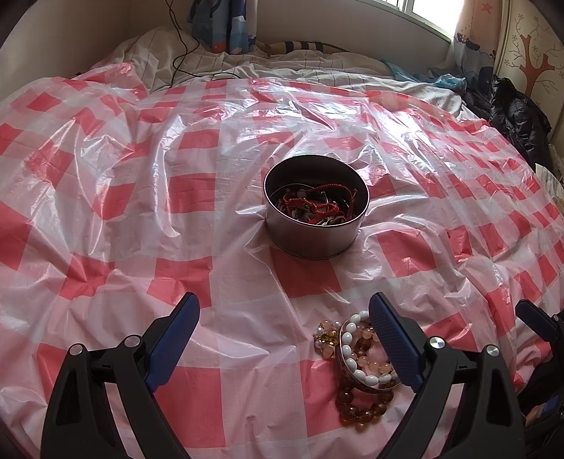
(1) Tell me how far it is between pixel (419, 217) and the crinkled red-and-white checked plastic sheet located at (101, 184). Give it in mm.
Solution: 391 millimetres or so.
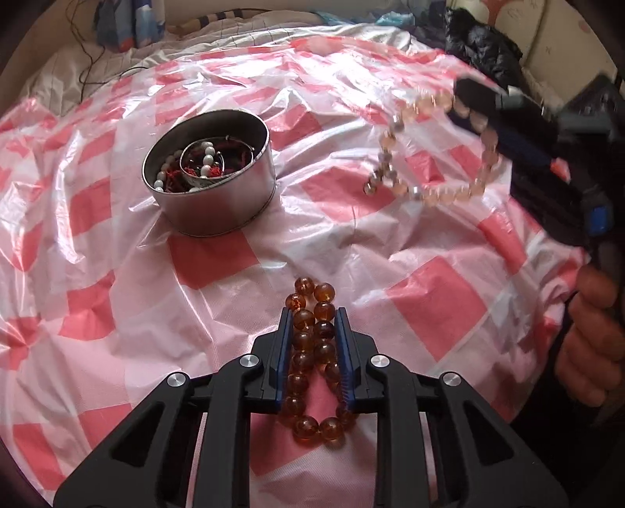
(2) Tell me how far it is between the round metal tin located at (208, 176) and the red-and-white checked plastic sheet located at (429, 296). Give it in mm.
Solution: 163 millimetres or so.
